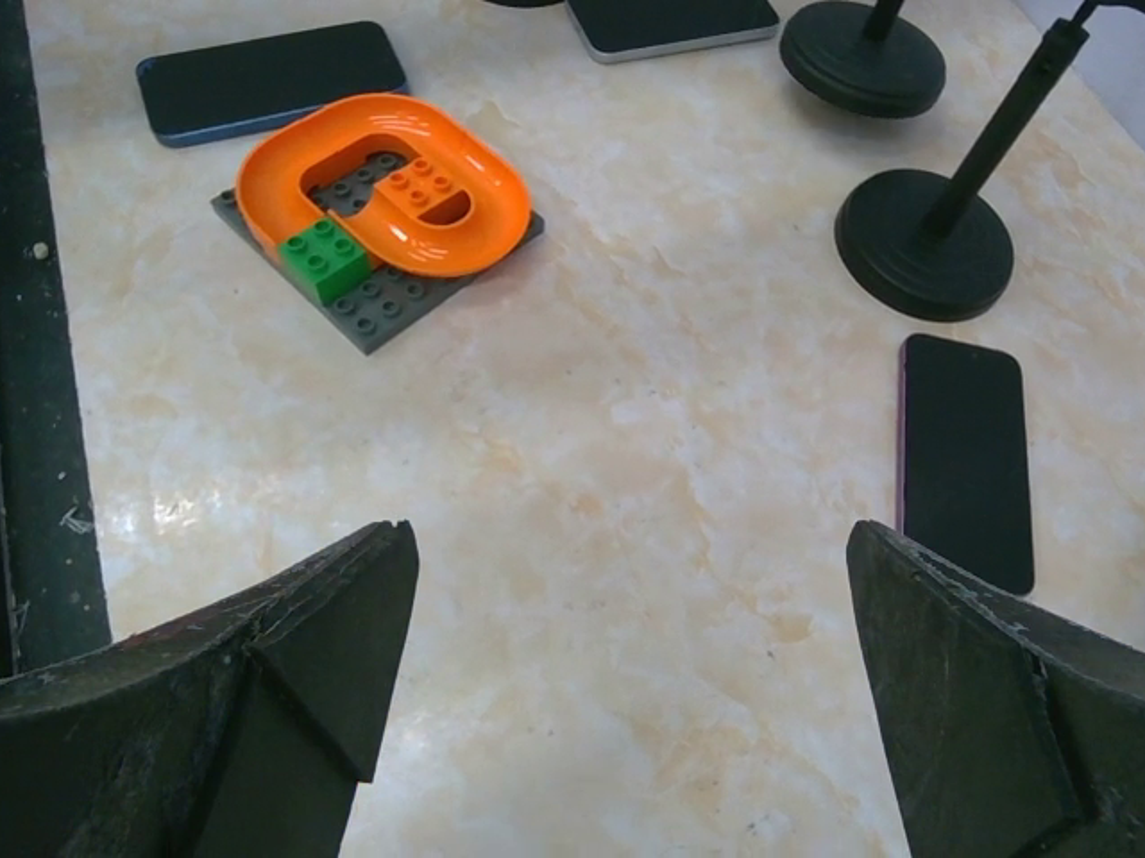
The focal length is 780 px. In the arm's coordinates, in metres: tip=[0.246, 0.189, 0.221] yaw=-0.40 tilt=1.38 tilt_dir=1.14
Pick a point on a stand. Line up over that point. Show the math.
Stand: pixel (859, 54)
Spot straight below the gripper: (548, 718)
Offset right in the picture ≈ 0.168 m
Offset up in the picture ≈ 0.391 m
Picture right, in the arm's axes = (cos(yaw), sin(yaw)) = (cos(-0.40), sin(-0.40)) = (0.921, -0.389)
Picture up, in the arm's axes = (-sin(yaw), cos(yaw)) = (0.389, 0.921)
Move = offset right · picture right + offset up · picture up = 0.168 · (0.921, -0.389) + 0.391 · (0.389, 0.921) = (0.307, 0.295) m
Target = tip + move = (0.246, 0.189) + (0.307, 0.295) = (0.553, 0.484) m
Length of the move = √(0.307² + 0.295²) = 0.426 m
Already lined up (within 0.02 m)? 0.426 ≥ 0.02, so no
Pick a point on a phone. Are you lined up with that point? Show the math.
Phone: pixel (226, 90)
Spot straight below the gripper: (548, 718)
Offset right in the picture ≈ -0.211 m
Offset up in the picture ≈ 0.343 m
Picture right, in the arm's axes = (cos(yaw), sin(yaw)) = (cos(-0.40), sin(-0.40)) = (0.921, -0.389)
Picture up, in the arm's axes = (-sin(yaw), cos(yaw)) = (0.389, 0.921)
Move = offset right · picture right + offset up · picture up = -0.211 · (0.921, -0.389) + 0.343 · (0.389, 0.921) = (-0.061, 0.398) m
Target = tip + move = (0.246, 0.189) + (-0.061, 0.398) = (0.185, 0.587) m
Length of the move = √((-0.061)² + 0.398²) = 0.403 m
Lined up (within 0.02 m)? 0.403 ≥ 0.02, so no
